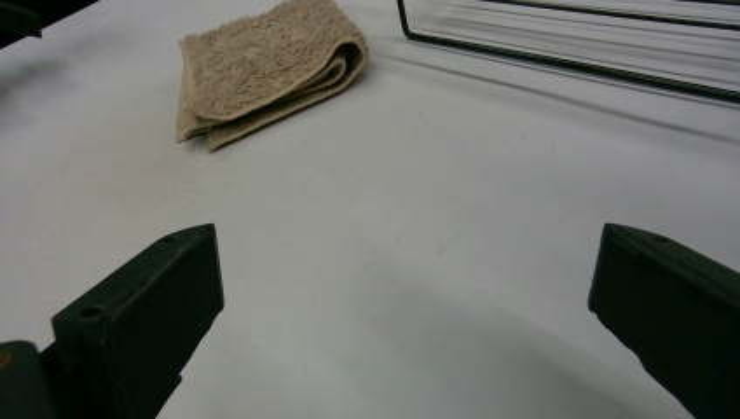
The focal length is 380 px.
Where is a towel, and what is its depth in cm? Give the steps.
Position in the image: (266, 67)
Opposite edges: (179, 103), (353, 23)
Span in pixels = √((353 − 179)² + (103 − 23)²) = 192 px
Actual span ≈ 12.6 cm
Distance = focal length × actual span ÷ span in pixels = 380 × 12.6 ÷ 192 = 24.9 cm
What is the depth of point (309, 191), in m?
0.193
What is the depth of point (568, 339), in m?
0.122
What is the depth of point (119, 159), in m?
0.255
